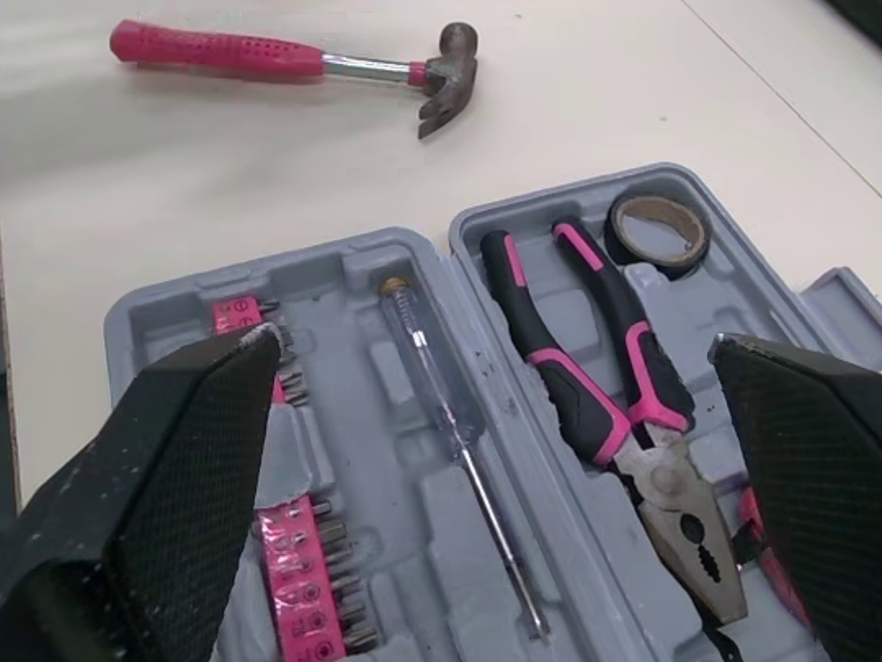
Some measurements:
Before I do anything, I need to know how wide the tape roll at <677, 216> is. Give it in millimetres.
43
